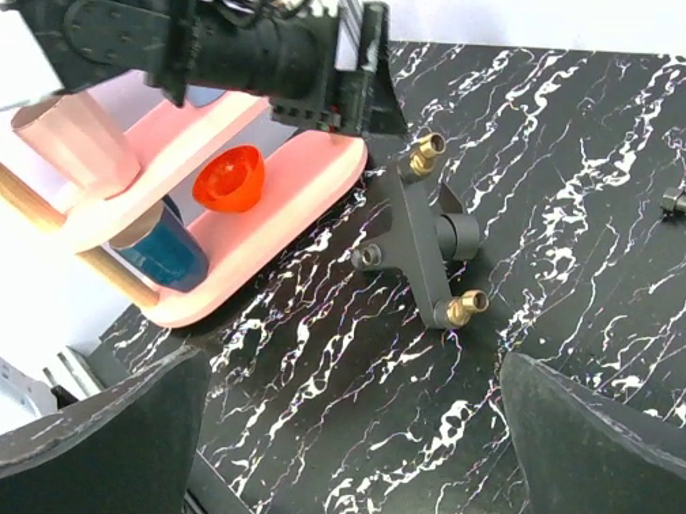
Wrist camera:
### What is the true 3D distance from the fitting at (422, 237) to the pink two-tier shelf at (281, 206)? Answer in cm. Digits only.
28.5

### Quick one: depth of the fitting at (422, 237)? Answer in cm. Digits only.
51.9

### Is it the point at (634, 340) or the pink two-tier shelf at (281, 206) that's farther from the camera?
pink two-tier shelf at (281, 206)

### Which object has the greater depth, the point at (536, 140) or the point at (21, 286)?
point at (21, 286)

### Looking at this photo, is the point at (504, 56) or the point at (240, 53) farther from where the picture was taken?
point at (504, 56)

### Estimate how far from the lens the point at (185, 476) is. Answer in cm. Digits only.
13.5

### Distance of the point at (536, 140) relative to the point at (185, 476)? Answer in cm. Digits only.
61.9

